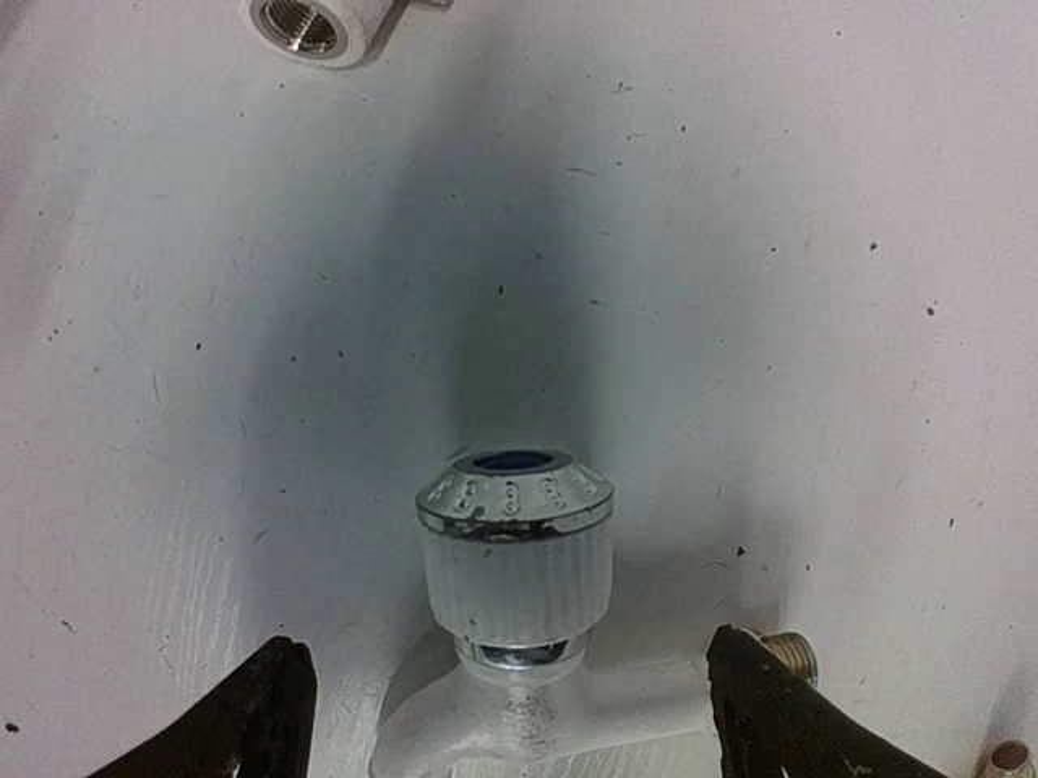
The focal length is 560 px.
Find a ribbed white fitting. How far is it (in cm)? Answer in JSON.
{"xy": [516, 543], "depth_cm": 9.2}
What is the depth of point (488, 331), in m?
0.132
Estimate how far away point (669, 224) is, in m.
0.137
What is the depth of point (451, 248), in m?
0.132
